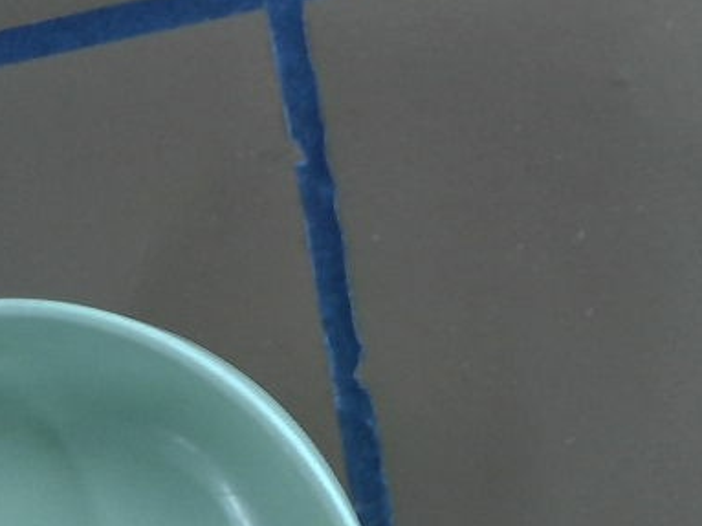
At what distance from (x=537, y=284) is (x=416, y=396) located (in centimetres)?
4.2

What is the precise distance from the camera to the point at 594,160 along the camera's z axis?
0.211 m

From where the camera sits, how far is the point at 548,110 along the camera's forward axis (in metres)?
0.212

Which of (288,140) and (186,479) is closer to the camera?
(186,479)

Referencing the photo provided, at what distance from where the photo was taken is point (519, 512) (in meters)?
0.217

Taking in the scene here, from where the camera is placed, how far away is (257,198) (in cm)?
22.1

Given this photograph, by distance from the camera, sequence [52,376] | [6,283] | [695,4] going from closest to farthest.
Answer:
[52,376]
[695,4]
[6,283]

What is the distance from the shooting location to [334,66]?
0.218m

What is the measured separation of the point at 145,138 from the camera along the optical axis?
0.224m

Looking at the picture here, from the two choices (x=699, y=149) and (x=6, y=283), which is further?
(x=6, y=283)

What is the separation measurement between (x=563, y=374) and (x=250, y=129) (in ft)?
0.332

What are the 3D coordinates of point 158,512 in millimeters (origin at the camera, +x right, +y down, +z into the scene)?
(-45, 58, 198)

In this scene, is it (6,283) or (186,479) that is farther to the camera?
(6,283)

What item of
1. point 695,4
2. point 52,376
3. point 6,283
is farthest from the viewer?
point 6,283

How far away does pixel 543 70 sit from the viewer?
212 mm

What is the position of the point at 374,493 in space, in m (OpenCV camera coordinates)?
(0.006, 0.059, 0.221)

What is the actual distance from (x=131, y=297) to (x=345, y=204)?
63 millimetres

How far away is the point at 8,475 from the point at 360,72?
0.423 ft

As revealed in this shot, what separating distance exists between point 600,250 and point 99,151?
0.133 metres

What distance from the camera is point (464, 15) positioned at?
8.39 inches

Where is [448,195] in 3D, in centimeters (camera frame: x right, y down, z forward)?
(2.5, -1.7, 21.6)

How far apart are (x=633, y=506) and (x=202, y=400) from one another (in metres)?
0.108

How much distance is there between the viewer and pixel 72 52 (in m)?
0.226
